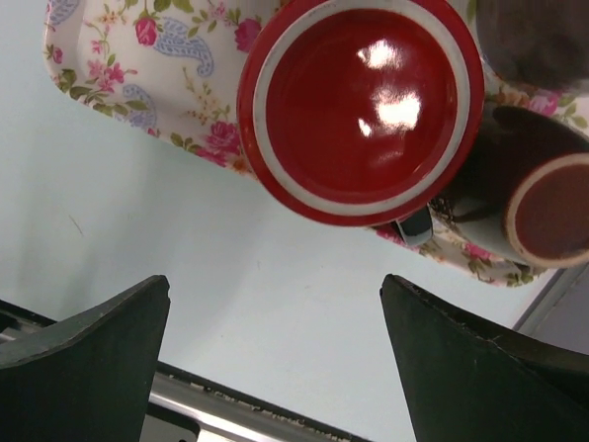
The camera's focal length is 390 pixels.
The red mug at (357, 104) is the goal; which way does the floral tray at (105, 49) move relative to the camera: farther or closer? Return JSON.
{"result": "closer"}

relative to the red mug at (357, 104), is the floral tray at (105, 49) left or right in the picture? Return JSON.
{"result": "left"}

